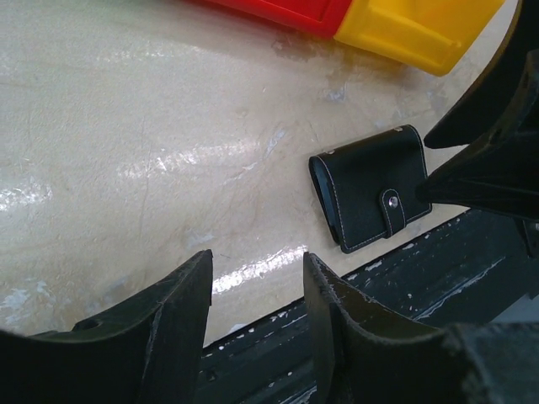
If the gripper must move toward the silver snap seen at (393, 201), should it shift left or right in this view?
right
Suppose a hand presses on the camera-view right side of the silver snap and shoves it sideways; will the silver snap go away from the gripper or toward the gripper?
toward the gripper
